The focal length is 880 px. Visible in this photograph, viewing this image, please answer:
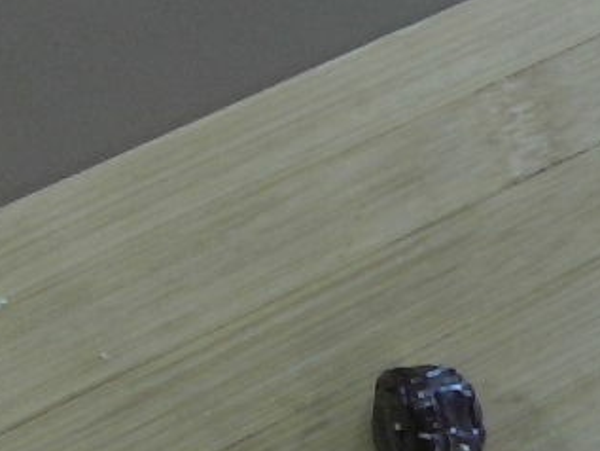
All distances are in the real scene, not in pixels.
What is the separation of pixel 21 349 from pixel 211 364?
3.8 cm

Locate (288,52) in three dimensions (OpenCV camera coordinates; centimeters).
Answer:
(-0.3, -4.1, 20.7)

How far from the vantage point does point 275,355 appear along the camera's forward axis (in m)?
0.187

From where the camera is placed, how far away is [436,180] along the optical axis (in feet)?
0.623

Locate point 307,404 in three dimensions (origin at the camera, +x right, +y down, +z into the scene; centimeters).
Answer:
(0.2, 3.7, 18.6)

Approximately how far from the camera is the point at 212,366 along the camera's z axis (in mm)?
187

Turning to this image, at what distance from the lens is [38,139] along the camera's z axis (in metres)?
0.206

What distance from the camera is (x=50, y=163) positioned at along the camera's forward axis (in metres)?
0.205

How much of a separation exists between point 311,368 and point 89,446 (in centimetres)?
4.6

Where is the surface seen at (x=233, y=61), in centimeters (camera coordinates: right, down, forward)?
(-1.5, -3.8, 20.7)

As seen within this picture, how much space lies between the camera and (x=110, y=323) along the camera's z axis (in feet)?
0.618

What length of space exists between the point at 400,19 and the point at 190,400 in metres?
0.099

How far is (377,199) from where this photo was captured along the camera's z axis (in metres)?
0.190

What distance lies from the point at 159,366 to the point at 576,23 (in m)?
0.118

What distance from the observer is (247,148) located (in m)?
0.192

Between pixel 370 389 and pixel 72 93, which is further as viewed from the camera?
pixel 72 93

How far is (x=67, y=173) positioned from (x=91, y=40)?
0.102ft

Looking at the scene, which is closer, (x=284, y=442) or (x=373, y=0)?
(x=284, y=442)

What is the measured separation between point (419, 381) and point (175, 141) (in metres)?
0.073

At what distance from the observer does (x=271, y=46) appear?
0.680 feet

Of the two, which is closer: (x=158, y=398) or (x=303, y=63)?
(x=158, y=398)
